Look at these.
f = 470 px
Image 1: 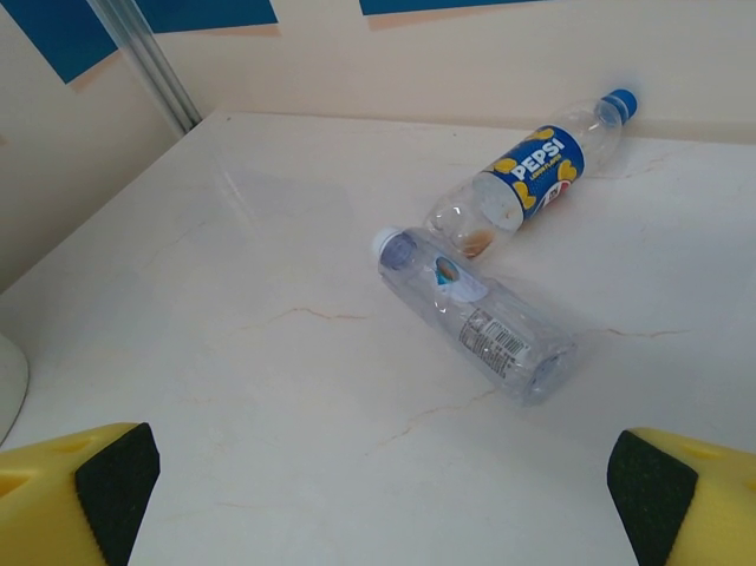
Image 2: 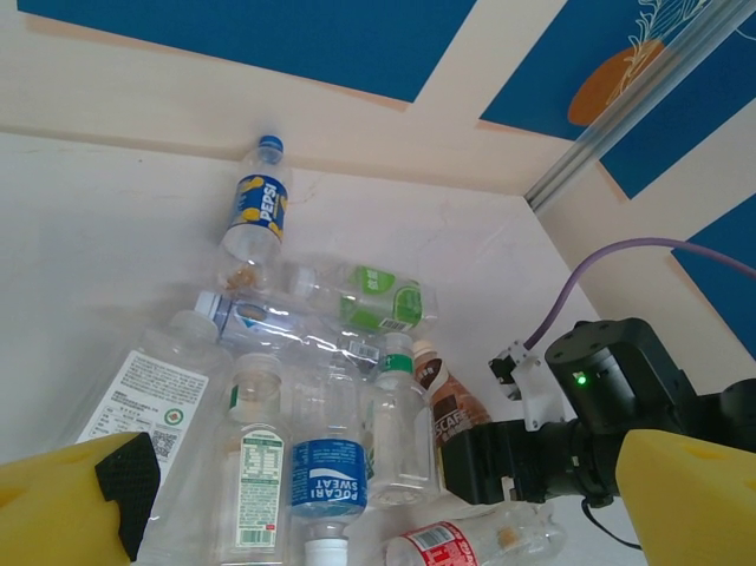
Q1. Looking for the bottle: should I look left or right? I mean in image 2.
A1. left

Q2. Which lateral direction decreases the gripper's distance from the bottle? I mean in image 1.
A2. right

